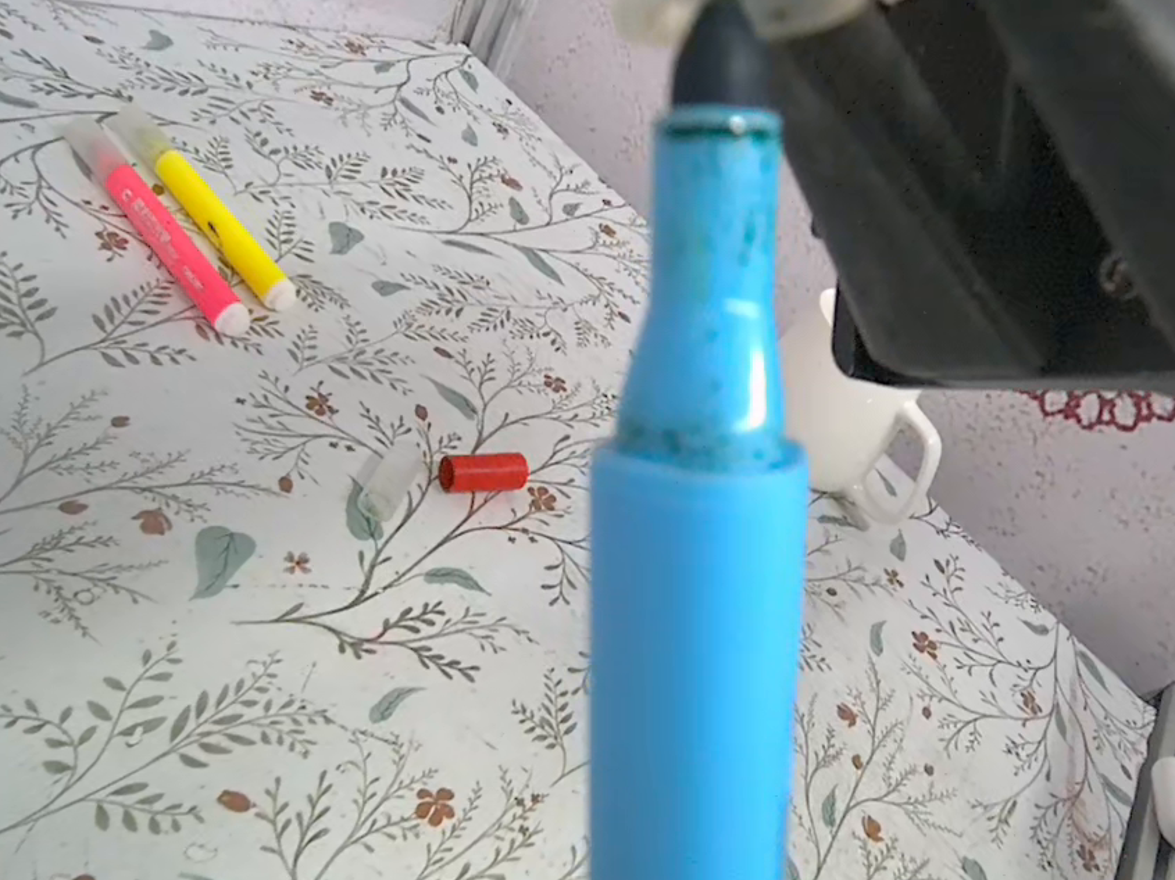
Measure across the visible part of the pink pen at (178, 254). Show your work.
Real size: about 13.0 cm
Edges: (74, 121), (241, 334)
Size in pixels = sqrt((241 - 74)^2 + (334 - 121)^2) = 271 px
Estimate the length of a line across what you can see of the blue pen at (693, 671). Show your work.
Real size: about 1.3 cm
Edges: (592, 669), (796, 674)
Size in pixels = sqrt((796 - 592)^2 + (674 - 669)^2) = 204 px
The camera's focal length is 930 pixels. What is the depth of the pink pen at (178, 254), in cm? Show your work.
Depth = focal length * real size / size in pixels = 930 * 13.0 / 271 = 44.6 cm
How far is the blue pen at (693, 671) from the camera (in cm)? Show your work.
Depth = focal length * real size / size in pixels = 930 * 1.3 / 204 = 5.9 cm
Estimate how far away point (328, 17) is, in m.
0.69
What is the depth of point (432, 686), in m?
0.35
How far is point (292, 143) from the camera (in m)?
0.54
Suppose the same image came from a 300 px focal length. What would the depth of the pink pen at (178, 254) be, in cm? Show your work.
Depth = focal length * real size / size in pixels = 300 * 13.0 / 271 = 14.4 cm
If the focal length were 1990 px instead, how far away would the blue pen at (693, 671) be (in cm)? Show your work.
Depth = focal length * real size / size in pixels = 1990 * 1.3 / 204 = 12.7 cm
